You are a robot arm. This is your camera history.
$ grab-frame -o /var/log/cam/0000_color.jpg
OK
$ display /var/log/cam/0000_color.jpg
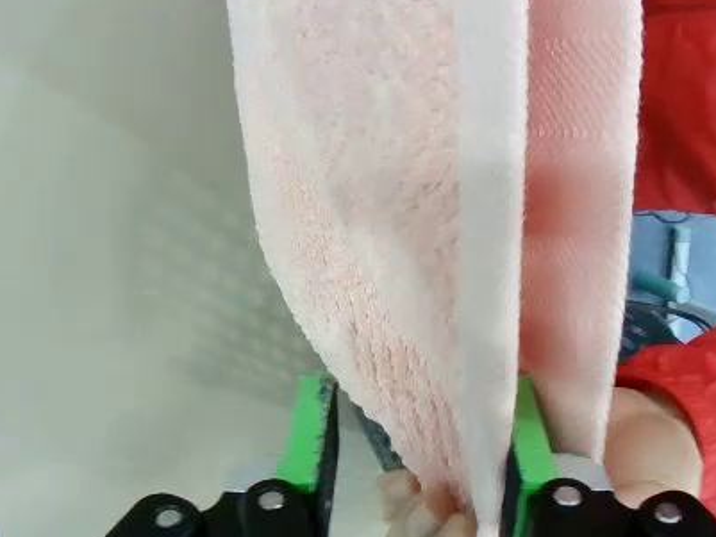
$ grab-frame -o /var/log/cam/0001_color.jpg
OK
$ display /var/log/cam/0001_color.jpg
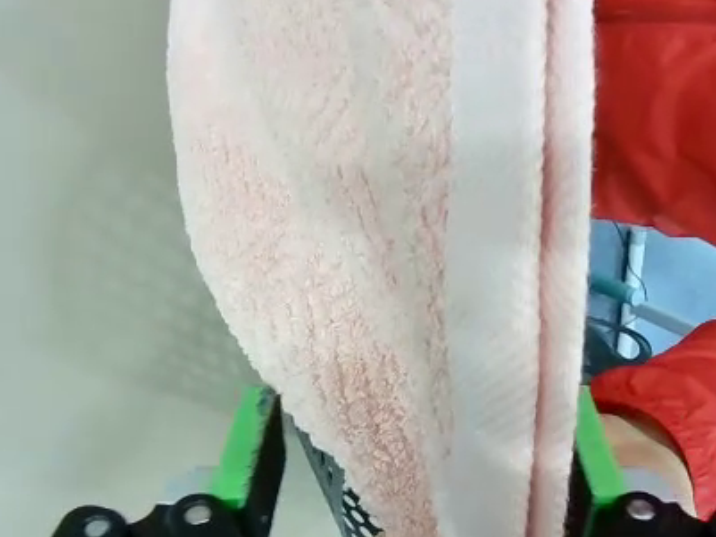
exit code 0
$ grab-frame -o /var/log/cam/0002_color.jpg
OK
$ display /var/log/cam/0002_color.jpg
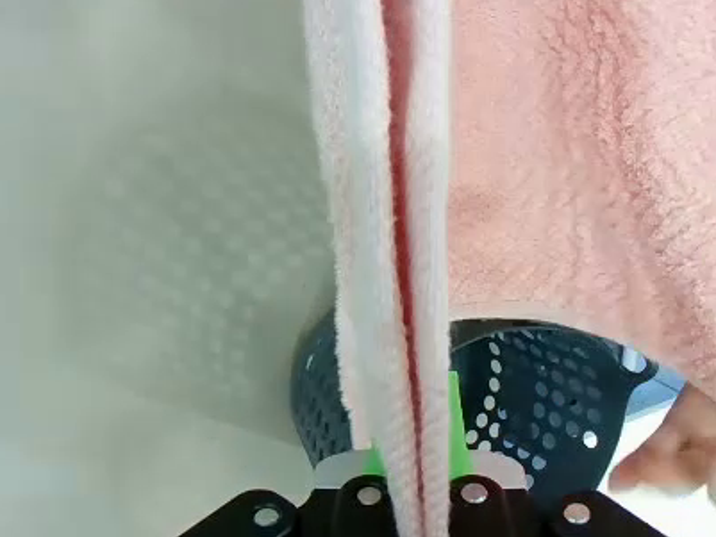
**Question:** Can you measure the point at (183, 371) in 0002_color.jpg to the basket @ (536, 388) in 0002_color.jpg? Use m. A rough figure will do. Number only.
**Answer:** 0.31

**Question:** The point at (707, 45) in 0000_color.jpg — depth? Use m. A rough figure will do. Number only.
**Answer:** 0.41

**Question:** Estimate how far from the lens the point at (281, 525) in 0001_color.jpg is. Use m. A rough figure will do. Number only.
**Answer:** 0.62

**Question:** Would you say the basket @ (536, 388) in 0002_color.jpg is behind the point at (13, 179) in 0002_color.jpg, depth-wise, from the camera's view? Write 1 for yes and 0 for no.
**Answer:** 1

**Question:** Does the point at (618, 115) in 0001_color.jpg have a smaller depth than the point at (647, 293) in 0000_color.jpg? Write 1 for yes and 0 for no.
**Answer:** 1

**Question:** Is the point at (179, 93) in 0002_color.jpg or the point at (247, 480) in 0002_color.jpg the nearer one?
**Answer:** point at (179, 93) in 0002_color.jpg

